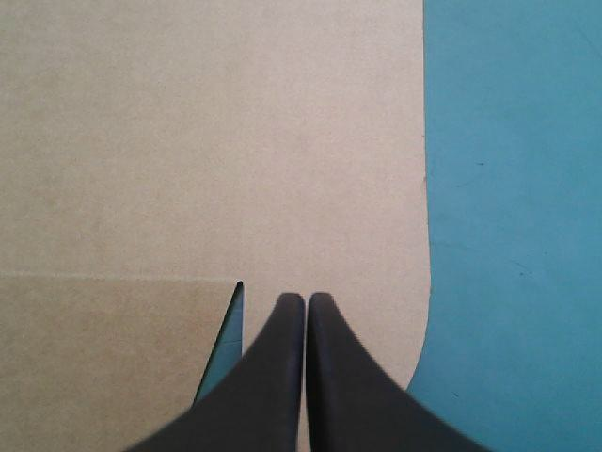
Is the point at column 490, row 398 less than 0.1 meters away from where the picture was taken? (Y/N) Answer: N
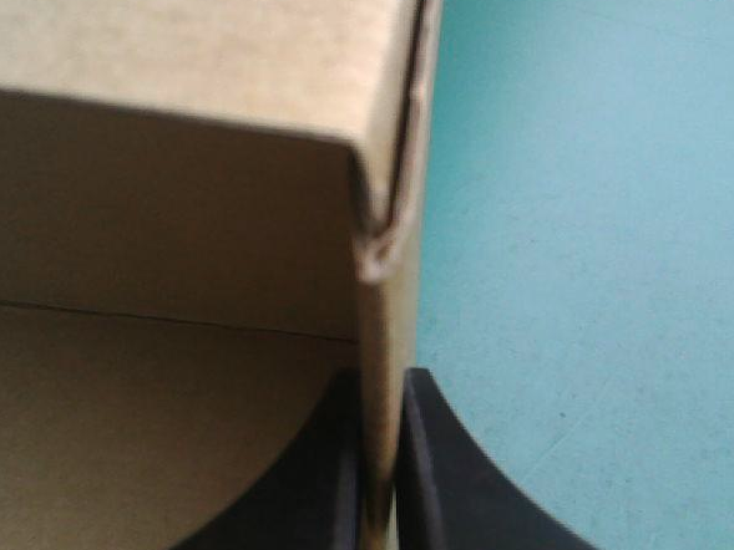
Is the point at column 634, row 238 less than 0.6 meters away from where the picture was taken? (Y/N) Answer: Y
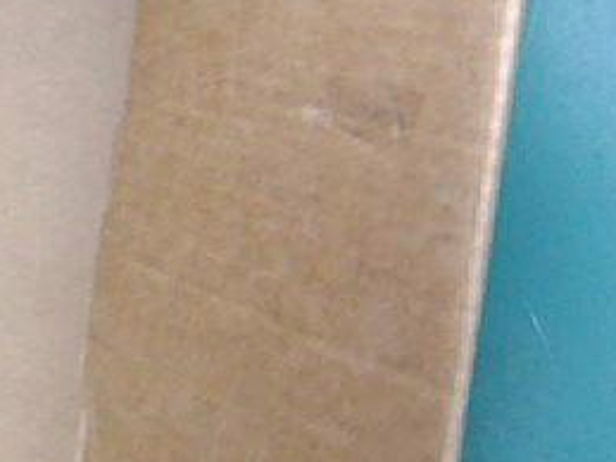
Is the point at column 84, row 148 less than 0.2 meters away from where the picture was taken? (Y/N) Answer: N
